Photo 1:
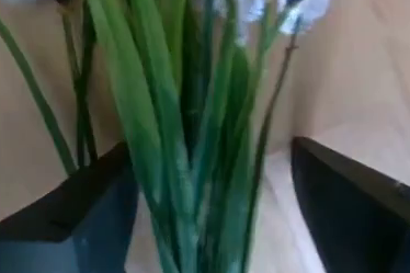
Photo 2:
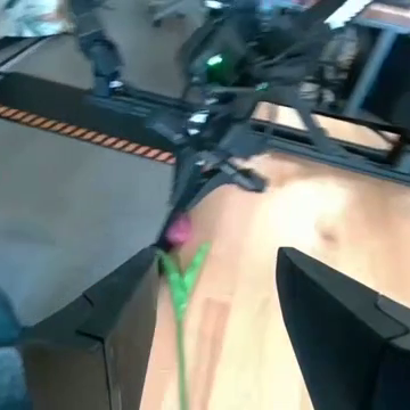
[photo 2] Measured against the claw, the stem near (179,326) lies left.
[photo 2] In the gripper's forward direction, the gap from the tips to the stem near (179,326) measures 10.7 in.
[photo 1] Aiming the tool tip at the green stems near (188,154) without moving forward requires 0.3 in to the left and 0.4 in up.
